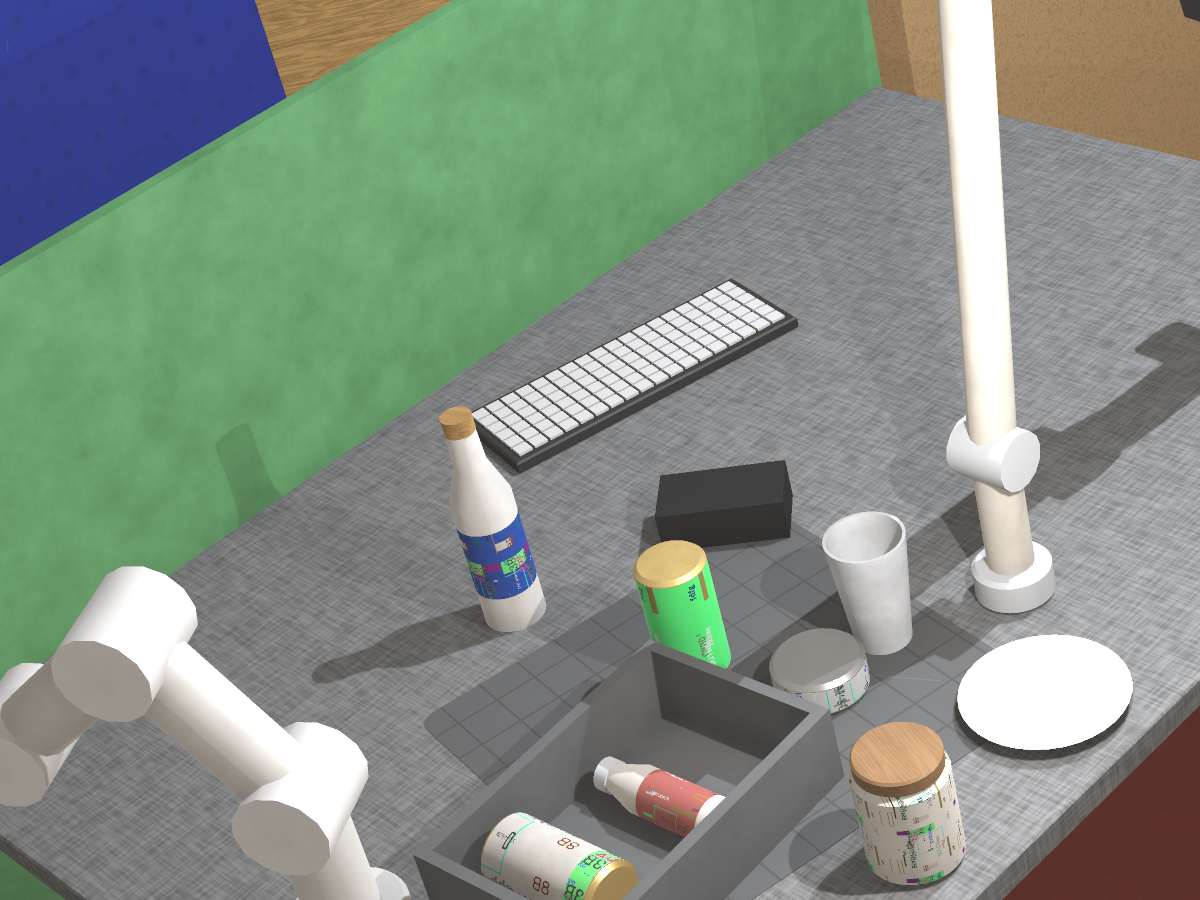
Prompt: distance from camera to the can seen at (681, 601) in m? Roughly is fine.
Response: Roughly 2.1 m.

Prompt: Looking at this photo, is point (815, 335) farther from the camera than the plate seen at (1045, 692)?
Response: yes

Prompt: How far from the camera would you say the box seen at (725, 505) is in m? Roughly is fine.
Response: Roughly 2.3 m.

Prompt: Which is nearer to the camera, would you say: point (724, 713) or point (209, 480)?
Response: Should be point (724, 713).

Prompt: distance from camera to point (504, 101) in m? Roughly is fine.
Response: Its depth is about 2.7 m.

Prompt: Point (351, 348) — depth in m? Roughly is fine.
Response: Estimated at 2.6 m.

